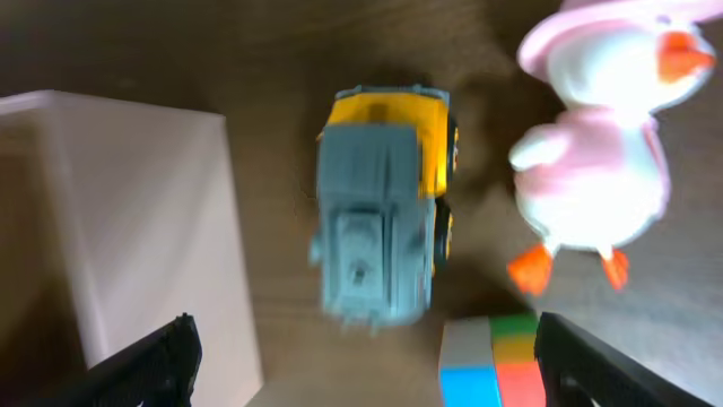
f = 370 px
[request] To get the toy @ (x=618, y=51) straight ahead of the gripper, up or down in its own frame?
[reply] In gripper coordinates, pointing straight at the toy @ (x=618, y=51) requires the gripper to move up.
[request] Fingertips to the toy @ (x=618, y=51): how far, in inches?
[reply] From the end effector fingertips to the toy @ (x=618, y=51) it is 5.2 inches.
